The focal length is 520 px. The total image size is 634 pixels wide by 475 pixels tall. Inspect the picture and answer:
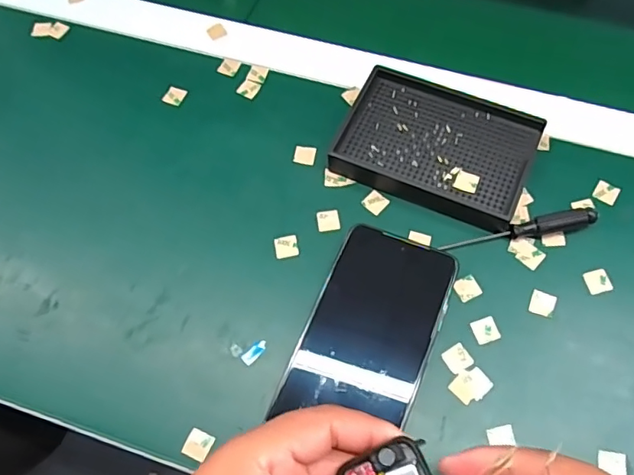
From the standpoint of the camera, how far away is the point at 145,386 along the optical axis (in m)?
0.34

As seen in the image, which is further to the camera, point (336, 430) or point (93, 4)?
point (93, 4)

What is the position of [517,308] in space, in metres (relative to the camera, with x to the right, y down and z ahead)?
(0.133, 0.047, 0.337)

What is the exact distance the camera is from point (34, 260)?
1.259 ft

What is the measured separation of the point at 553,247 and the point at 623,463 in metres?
0.14

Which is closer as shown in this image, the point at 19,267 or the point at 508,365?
the point at 508,365

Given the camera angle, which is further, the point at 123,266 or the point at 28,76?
the point at 28,76

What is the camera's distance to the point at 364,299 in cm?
33.7

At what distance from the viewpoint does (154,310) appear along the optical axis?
361 mm

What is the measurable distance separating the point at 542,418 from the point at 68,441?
1.04 m

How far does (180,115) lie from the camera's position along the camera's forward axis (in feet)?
1.42

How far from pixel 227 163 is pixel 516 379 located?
258mm

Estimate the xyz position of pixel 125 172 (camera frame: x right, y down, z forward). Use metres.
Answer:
(-0.143, -0.049, 0.407)

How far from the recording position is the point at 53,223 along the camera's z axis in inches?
15.31

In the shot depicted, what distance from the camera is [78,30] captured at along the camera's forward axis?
1.579ft

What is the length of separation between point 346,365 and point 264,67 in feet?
0.85

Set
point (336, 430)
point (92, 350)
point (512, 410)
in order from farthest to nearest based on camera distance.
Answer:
point (92, 350) > point (512, 410) > point (336, 430)

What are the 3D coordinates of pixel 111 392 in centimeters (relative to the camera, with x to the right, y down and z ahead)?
(-12.7, 9.6, 33.7)

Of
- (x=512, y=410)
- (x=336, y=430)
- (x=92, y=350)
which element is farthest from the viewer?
(x=92, y=350)

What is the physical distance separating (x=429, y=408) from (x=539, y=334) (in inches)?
3.44

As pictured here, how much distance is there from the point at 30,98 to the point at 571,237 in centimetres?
43.6

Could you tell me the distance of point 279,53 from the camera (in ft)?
1.46

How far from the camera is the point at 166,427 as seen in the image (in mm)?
324
